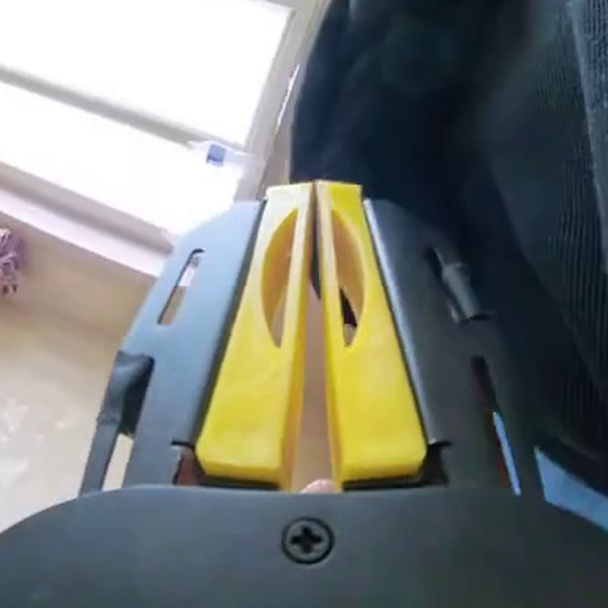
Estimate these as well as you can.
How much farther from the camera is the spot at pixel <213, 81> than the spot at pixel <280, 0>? About 17 centimeters
